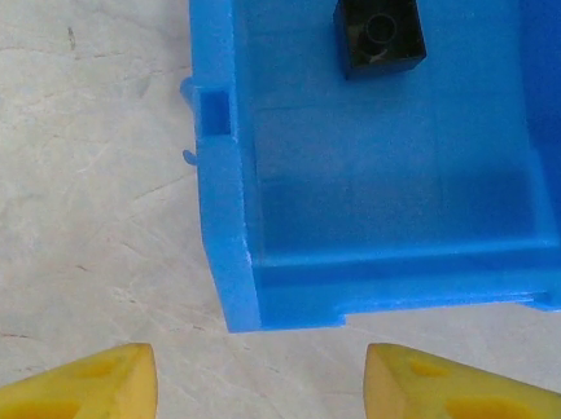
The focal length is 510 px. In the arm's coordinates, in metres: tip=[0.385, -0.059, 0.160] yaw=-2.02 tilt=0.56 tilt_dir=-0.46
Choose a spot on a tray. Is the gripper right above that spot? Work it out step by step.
Tray: at (218, 192)
Going straight down, the gripper lands at: (256, 313)
Gap right in the image ≈ -0.010 m
Gap up in the image ≈ 0.036 m
Image right, in the arm's axes = (cos(yaw), sin(yaw)) = (cos(-2.02), sin(-2.02)) = (-0.434, -0.901)
Image up, in the arm's axes = (-sin(yaw), cos(yaw)) = (0.901, -0.434)
Move = gap right · image right + gap up · image up = -0.010 · (-0.434, -0.901) + 0.036 · (0.901, -0.434) = (0.037, -0.007) m
Target = tip + move = (0.385, -0.059) + (0.037, -0.007) = (0.422, -0.066) m
Length of the move = √(0.037² + (-0.007)²) = 0.038 m
Lined up (within 0.02 m)? 0.038 ≥ 0.02, so no
